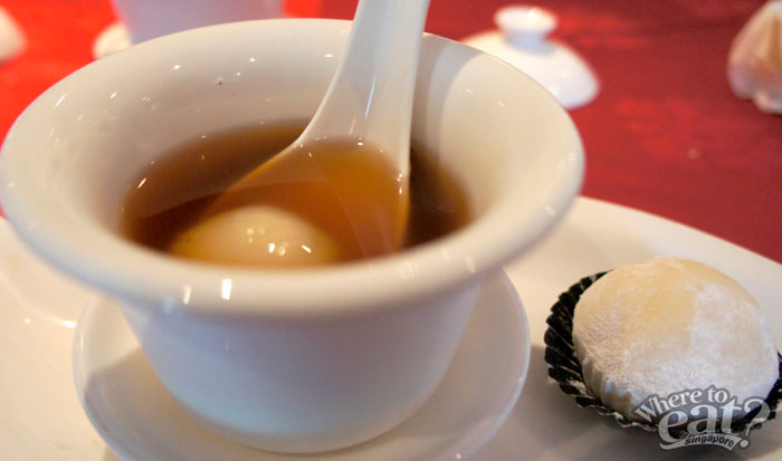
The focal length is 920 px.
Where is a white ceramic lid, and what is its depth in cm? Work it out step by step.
Position in the image: (539, 54)
Edge pixels: (494, 18), (594, 96)
Apparent span = √((594 - 494)² + (96 - 18)²) = 127 px
Actual span ≈ 6.5 cm
Depth = focal length × actual span / apparent span = 920 × 6.5 / 127 = 47.1 cm
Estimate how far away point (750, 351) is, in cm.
25.4
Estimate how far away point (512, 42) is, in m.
0.477
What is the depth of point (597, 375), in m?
0.259
